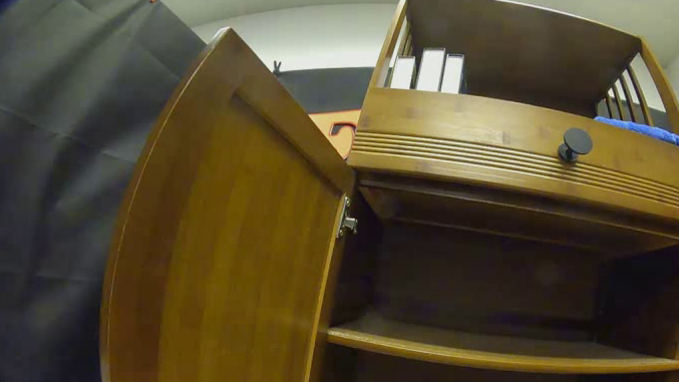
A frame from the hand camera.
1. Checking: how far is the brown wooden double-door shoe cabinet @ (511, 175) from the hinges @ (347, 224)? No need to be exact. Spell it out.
Twenty-one centimetres.
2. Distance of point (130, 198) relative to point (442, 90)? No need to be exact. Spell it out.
Fifty-three centimetres.
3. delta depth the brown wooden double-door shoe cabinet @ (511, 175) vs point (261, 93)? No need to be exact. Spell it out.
Twelve centimetres.
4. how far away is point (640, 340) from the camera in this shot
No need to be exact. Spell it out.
Thirty-one centimetres.
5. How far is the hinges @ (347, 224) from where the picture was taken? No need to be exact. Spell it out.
Thirty-nine centimetres.
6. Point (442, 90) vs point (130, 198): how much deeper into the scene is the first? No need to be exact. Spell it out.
Thirty-nine centimetres.
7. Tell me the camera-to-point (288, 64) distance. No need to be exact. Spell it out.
One hundred forty-three centimetres.
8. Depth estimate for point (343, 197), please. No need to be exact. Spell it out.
Thirty-nine centimetres.
